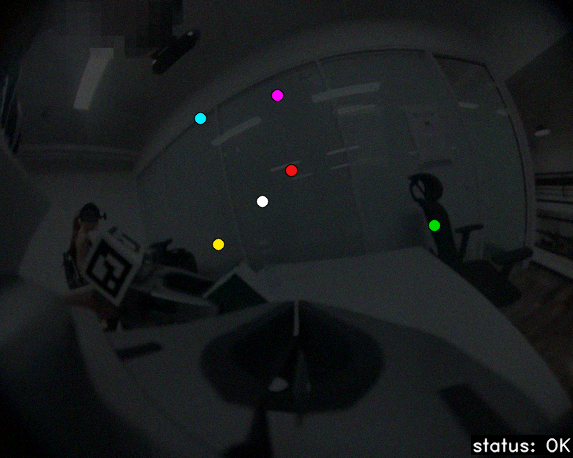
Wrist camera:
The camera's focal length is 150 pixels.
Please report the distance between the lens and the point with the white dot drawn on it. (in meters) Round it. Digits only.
1.3

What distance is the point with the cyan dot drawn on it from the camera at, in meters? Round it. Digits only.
1.4

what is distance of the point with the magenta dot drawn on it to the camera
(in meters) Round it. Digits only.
1.0

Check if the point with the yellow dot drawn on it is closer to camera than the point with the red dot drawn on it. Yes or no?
No.

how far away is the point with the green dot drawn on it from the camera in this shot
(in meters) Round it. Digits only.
0.6

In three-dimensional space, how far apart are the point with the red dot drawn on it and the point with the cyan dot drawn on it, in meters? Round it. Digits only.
1.3

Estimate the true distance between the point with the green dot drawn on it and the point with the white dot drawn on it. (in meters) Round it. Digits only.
1.2

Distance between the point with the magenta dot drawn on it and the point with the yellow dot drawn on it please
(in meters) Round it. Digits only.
1.5

